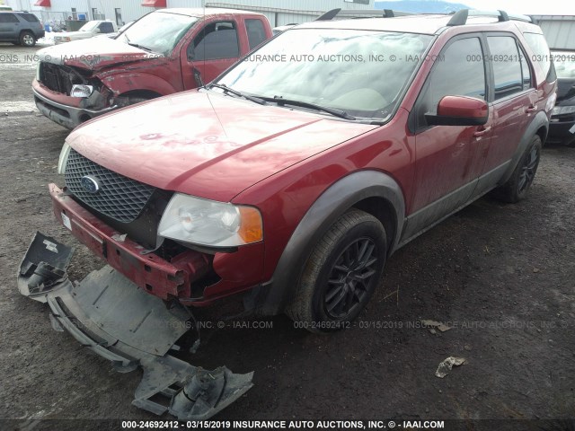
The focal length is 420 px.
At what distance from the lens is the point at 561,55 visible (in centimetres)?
762

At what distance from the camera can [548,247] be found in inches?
147

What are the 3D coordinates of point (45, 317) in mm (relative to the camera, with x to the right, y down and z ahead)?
(-1499, 631, 2572)

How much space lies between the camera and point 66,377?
2176mm

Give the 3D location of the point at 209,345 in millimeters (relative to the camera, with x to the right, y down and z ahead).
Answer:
(-453, 756, 2420)

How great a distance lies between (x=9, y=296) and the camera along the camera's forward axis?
2725mm

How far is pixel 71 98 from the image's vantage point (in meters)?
5.11

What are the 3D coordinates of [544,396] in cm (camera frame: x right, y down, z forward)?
(137, 96, 221)

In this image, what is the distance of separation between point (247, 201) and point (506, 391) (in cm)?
173

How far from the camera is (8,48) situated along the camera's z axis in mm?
19531

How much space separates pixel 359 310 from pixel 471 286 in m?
1.04

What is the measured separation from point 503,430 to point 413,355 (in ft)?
1.88

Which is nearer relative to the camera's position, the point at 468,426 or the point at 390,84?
the point at 468,426

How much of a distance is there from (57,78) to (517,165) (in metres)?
5.55

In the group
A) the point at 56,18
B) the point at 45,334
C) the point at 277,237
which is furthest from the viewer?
the point at 56,18

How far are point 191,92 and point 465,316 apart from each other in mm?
2605

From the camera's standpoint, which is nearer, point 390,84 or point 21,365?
point 21,365

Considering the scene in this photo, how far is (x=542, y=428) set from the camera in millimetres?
2043

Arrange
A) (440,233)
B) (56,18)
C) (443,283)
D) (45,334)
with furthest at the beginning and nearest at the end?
(56,18) → (440,233) → (443,283) → (45,334)

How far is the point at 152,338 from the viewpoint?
7.33ft

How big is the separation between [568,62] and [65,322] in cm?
876

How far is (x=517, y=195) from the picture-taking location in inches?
174

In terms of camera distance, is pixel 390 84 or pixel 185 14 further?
pixel 185 14
